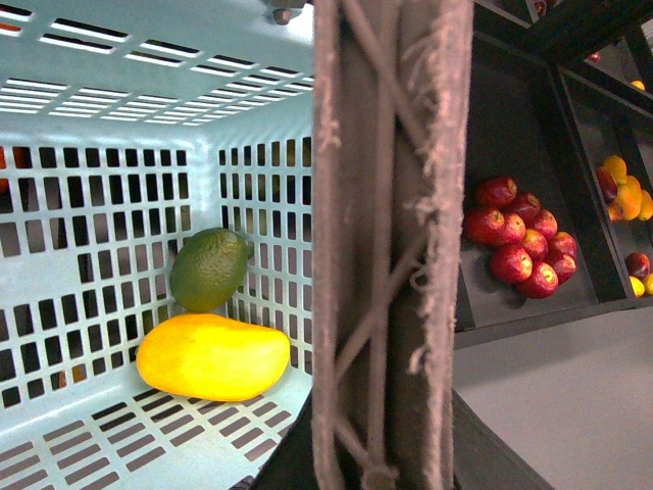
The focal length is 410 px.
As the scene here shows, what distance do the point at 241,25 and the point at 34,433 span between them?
0.29m

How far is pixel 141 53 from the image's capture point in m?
0.17

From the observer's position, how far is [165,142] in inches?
12.70

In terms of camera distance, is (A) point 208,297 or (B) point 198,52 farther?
(A) point 208,297

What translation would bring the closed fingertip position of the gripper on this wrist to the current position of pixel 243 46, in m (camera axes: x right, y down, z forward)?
(-0.044, -0.103, 0.065)

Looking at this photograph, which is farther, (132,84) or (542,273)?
(542,273)

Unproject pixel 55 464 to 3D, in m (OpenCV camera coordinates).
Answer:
(-0.164, 0.129, 0.244)

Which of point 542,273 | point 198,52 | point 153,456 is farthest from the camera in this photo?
point 542,273

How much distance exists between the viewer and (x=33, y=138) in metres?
0.25

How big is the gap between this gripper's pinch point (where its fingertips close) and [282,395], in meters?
0.22

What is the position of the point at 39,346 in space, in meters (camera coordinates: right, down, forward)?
(-0.200, 0.067, 0.281)

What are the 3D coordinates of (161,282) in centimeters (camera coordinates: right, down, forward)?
(-13.4, 2.6, 33.1)

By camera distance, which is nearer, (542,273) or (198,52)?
(198,52)

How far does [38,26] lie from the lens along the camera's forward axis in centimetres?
13.8

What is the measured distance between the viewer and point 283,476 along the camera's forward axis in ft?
0.18

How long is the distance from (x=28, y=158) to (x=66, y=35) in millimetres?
159

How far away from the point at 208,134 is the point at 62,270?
0.15 m

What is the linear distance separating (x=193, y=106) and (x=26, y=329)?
192 millimetres

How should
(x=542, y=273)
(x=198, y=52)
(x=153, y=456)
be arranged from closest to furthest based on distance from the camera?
(x=198, y=52) < (x=153, y=456) < (x=542, y=273)

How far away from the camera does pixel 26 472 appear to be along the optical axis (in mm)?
239

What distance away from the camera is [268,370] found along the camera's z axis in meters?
0.30

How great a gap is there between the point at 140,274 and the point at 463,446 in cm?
31.0

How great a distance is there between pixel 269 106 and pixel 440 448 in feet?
0.88

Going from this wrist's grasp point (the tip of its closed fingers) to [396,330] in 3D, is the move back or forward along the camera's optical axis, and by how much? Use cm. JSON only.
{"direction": "back", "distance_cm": 5.1}

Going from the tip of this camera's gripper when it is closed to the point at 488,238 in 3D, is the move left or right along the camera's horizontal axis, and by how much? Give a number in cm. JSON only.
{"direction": "right", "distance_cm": 30.8}

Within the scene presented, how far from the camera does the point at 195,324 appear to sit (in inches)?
11.98

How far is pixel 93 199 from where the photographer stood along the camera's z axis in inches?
11.80
